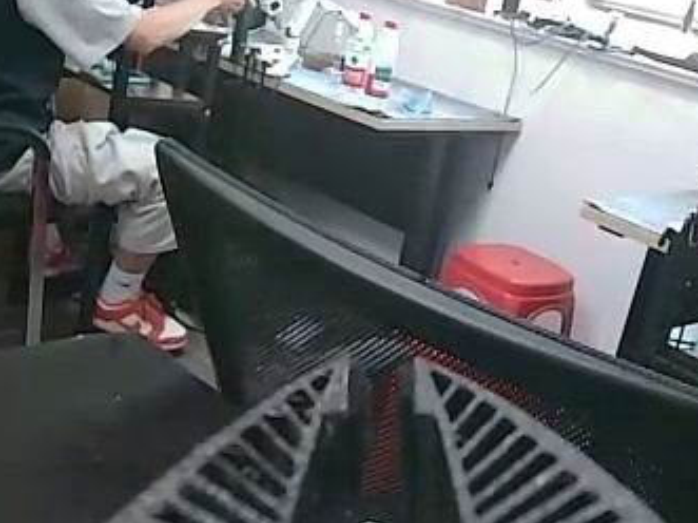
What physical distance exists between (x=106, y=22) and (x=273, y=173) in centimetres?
81.1

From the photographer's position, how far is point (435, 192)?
2.137 meters

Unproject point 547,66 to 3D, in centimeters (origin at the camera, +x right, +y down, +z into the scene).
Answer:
(45.5, -44.9, 214.7)

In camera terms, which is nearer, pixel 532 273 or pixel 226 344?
pixel 226 344

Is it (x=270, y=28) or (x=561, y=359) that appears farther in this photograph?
(x=270, y=28)

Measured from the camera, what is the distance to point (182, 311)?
2092 millimetres

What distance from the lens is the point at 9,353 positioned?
0.765 metres

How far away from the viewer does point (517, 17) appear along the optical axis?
2253 mm

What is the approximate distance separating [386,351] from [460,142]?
1.684 m

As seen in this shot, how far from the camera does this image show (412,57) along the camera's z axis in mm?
2463

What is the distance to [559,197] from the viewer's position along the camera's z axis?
213.0 cm

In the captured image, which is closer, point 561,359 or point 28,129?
point 561,359

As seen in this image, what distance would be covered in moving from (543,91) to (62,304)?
1150 mm

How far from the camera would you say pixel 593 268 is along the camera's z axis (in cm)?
206.3

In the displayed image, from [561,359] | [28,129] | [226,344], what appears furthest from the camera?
[28,129]

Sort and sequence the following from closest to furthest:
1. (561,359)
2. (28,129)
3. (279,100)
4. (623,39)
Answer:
(561,359), (28,129), (623,39), (279,100)

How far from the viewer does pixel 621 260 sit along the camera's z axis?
79.39 inches

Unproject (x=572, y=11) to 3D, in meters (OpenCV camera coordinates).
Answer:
(0.522, -0.586, 2.175)

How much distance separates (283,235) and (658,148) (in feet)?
5.092

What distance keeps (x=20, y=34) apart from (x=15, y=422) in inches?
48.89

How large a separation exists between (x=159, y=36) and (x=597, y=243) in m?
1.010

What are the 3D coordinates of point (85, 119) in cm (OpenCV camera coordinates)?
(-52.2, -28.5, 195.9)

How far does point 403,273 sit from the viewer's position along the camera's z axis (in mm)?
550
